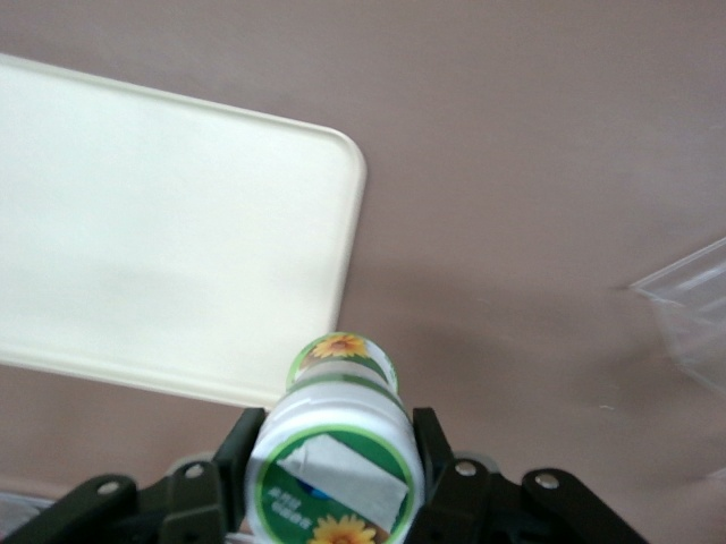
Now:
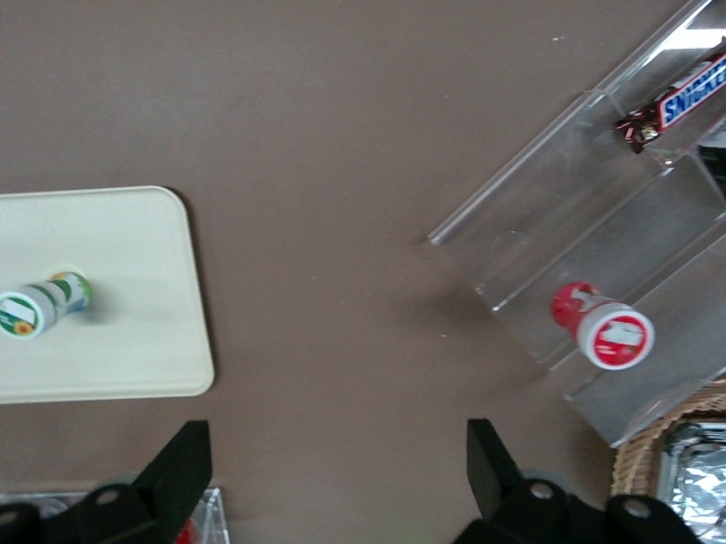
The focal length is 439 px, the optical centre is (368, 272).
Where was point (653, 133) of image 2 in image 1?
out of view
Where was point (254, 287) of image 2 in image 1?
[406, 292]
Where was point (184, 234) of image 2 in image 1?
[345, 201]
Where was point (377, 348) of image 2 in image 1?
[524, 403]
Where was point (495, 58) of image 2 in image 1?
out of view
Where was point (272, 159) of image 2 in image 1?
[490, 141]
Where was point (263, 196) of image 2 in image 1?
[461, 183]
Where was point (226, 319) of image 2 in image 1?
[355, 322]
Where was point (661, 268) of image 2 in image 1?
out of view
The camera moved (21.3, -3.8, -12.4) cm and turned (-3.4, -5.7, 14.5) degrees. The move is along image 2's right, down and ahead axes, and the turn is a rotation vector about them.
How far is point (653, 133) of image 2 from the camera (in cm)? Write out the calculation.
Same point in image 1: out of view, so can't triangulate
Estimated depth ≈ 43.1 cm
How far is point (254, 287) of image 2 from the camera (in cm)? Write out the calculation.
Same point in image 1: (406, 292)
Lens distortion: small
Corrected for the turn = (406, 292) rotated by (3.4, 5.7, -14.5) degrees = (451, 250)
Shift in x = 451 − 254 = 197 px
Pixels from centre = 451 − 368 = 83 px
Depth = (focal length × move right − pixels from centre × move ahead) / shift = (439 × 21.3 − 83 × (-12.4)) / 197 = (9350.7 − (-1029.2)) / 197 = 10379.9 / 197 = 52.7 cm
